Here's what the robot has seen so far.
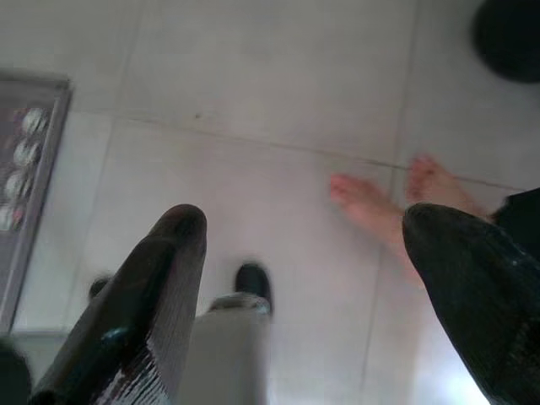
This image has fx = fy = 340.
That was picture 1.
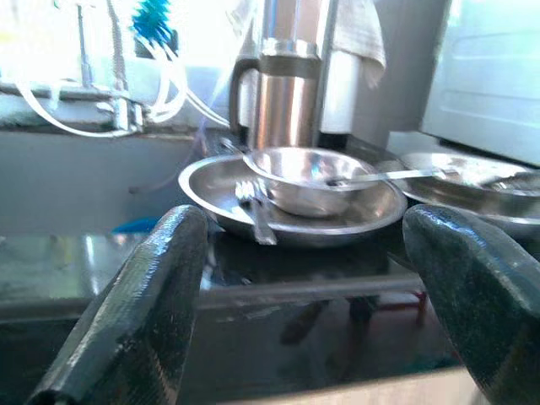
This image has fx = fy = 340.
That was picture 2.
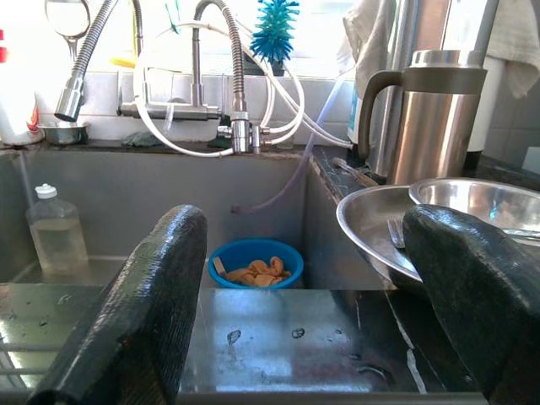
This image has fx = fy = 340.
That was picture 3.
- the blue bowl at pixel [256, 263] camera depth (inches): 24
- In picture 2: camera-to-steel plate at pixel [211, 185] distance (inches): 13
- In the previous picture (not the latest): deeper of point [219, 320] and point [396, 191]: point [396, 191]
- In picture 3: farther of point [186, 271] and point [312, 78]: point [312, 78]
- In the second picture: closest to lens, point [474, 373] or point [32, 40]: point [474, 373]
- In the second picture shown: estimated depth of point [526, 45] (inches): 18
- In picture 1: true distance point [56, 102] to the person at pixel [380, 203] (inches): 26
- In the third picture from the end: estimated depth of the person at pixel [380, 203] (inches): 22
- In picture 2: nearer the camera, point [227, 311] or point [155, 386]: point [155, 386]
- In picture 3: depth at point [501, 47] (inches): 19
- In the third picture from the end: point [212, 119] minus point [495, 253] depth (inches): 24
